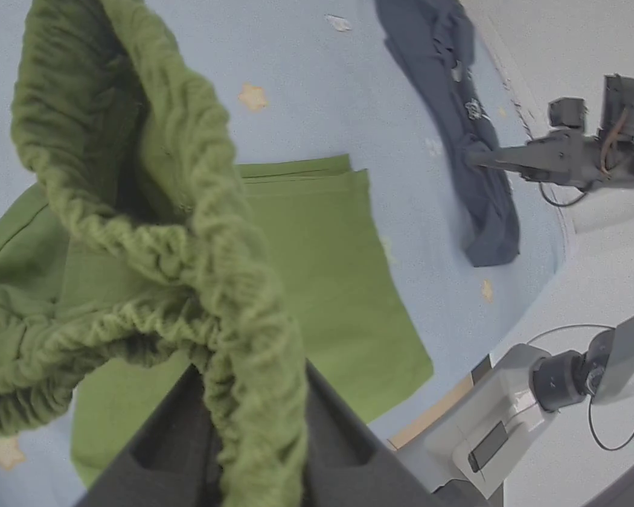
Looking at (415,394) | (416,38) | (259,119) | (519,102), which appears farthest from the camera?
(519,102)

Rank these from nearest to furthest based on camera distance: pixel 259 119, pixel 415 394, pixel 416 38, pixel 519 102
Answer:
pixel 259 119 → pixel 415 394 → pixel 416 38 → pixel 519 102

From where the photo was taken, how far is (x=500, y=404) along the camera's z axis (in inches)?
17.39

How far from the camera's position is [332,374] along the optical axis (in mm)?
304

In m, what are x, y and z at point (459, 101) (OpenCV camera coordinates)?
(0.270, -0.261, 0.513)

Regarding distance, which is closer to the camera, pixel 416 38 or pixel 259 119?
pixel 259 119

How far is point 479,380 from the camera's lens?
46.6 cm

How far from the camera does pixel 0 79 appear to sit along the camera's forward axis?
0.566 feet

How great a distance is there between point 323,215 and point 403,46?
37.9 cm

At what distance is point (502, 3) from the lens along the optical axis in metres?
0.624

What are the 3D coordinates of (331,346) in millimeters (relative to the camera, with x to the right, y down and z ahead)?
(16, 92, 313)

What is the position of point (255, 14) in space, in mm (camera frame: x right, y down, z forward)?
(-72, -320, 337)

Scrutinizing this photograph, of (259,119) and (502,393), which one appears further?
(502,393)

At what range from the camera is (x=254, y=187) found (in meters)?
0.299

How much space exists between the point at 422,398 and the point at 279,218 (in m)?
0.293

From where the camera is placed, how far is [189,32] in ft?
0.937

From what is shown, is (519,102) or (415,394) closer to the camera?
(415,394)

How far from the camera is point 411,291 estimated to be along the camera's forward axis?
40.0 cm

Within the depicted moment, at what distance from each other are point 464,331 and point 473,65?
0.577m

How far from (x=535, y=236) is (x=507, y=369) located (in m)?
0.286

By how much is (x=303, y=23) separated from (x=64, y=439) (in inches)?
22.14

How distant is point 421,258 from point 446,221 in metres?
0.082

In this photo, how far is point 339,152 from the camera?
37.1 centimetres
